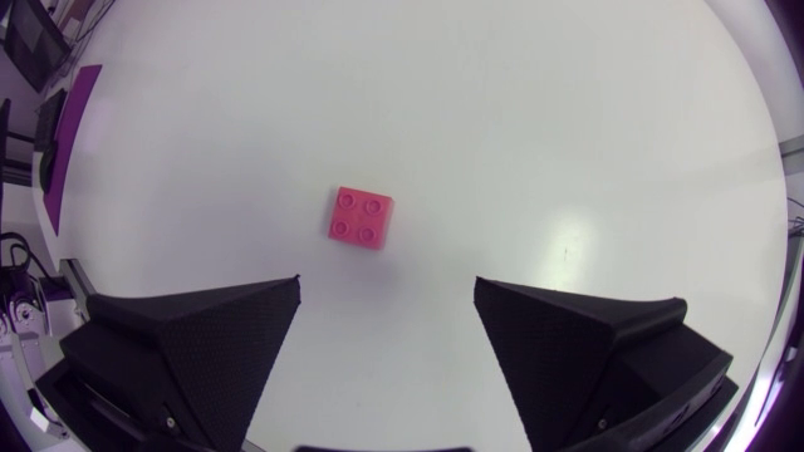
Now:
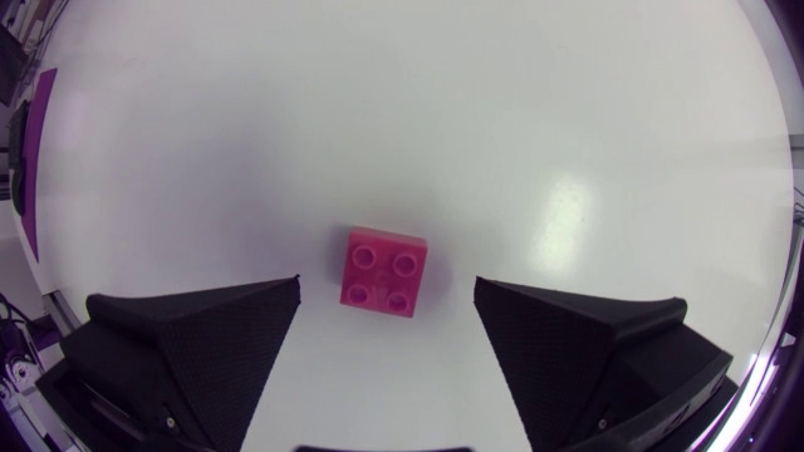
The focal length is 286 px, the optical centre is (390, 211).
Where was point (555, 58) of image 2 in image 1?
[500, 76]
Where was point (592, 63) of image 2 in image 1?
[532, 78]
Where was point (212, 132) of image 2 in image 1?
[251, 124]
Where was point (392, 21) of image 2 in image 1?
[382, 55]
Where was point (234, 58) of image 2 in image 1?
[271, 74]
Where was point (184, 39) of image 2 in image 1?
[232, 57]
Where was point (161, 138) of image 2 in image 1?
[209, 127]
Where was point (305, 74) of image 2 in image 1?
[321, 89]
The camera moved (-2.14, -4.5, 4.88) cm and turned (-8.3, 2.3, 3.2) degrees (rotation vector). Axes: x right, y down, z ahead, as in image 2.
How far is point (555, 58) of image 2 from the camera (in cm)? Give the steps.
Match in image 1: (500, 76)
Lens distortion: too large to triangulate
Estimated depth: about 11.6 cm
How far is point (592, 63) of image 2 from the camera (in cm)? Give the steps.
Match in image 1: (532, 78)
Lens distortion: too large to triangulate
Estimated depth: about 11.4 cm
